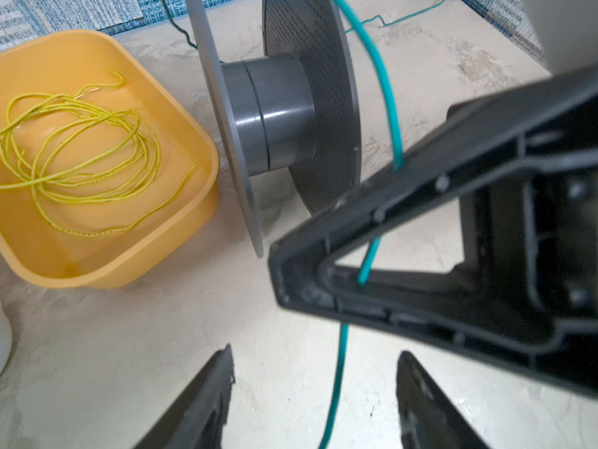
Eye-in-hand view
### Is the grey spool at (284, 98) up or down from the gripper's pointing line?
Up.

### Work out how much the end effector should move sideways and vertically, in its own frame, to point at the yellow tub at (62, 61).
267 mm to the left, then 85 mm up.

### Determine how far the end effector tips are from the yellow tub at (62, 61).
About 395 mm.

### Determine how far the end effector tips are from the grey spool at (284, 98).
About 137 mm.

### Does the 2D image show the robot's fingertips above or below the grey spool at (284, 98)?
Below.

